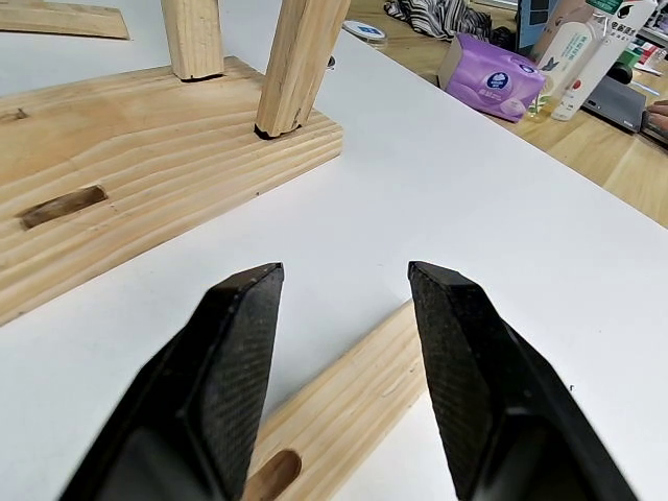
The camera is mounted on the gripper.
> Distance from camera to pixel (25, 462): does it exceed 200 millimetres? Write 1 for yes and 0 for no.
0
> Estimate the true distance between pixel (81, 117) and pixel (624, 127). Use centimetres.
roughly 78.4 centimetres
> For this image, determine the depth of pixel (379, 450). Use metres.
roughly 0.140 metres
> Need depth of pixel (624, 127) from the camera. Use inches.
roughly 22.3 inches
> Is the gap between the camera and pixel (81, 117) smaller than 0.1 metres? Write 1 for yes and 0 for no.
0
